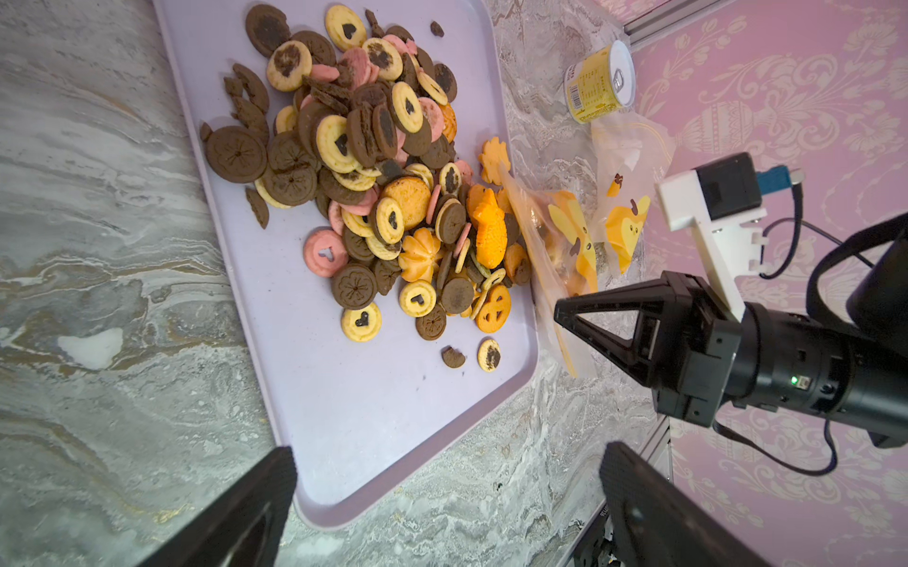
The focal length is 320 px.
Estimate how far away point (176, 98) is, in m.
0.173
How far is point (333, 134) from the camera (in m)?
0.185
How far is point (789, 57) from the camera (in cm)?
49.0
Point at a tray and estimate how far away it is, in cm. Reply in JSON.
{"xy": [367, 406], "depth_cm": 24.1}
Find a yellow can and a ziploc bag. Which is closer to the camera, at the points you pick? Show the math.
Yellow can: pixel (600, 81), depth ≈ 39.7 cm
Ziploc bag: pixel (546, 211), depth ≈ 33.3 cm
Depths: 33.3 < 39.7
Closer: ziploc bag
